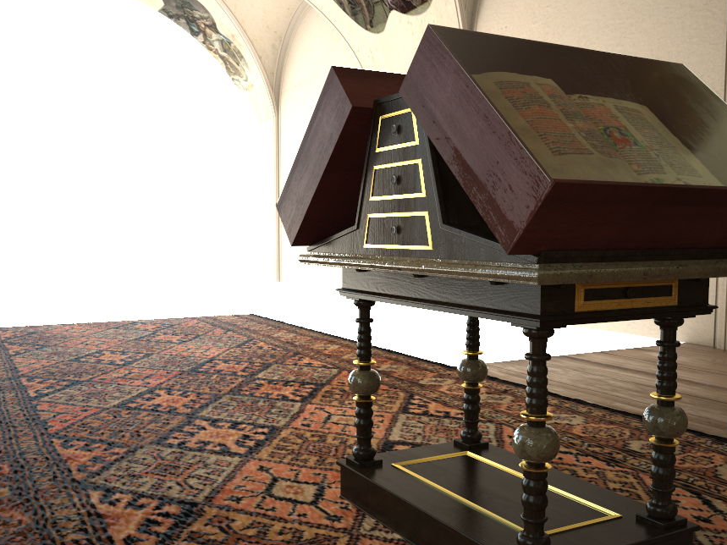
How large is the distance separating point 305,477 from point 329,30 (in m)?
14.3

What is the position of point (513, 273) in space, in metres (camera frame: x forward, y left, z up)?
(2.24, -0.44, 0.00)

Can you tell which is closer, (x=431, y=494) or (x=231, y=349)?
(x=431, y=494)

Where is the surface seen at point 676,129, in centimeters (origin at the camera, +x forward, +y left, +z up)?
(258, -105, 48)

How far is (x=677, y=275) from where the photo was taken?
2451mm

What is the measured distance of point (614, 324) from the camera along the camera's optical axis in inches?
387

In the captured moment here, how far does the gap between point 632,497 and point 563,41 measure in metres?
8.27

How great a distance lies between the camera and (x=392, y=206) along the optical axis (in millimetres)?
2893

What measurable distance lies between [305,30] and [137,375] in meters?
12.9

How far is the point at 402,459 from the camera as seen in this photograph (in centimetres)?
360

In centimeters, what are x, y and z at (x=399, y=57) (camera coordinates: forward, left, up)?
(1384, -64, 392)

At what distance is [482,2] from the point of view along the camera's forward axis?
1203cm

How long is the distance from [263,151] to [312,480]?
1679cm

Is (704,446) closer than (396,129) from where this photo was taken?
No

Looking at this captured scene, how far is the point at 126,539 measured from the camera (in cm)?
304

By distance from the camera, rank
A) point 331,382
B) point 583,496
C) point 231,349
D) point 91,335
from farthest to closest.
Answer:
point 91,335
point 231,349
point 331,382
point 583,496

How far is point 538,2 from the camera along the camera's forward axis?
10941 millimetres

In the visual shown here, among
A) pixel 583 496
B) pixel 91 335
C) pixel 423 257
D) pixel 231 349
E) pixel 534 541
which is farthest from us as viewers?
pixel 91 335

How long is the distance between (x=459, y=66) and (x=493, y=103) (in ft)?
0.66

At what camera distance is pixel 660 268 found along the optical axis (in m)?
2.40

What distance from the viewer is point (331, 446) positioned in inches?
174

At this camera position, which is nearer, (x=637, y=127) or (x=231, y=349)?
(x=637, y=127)

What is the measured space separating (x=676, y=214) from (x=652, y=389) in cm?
427
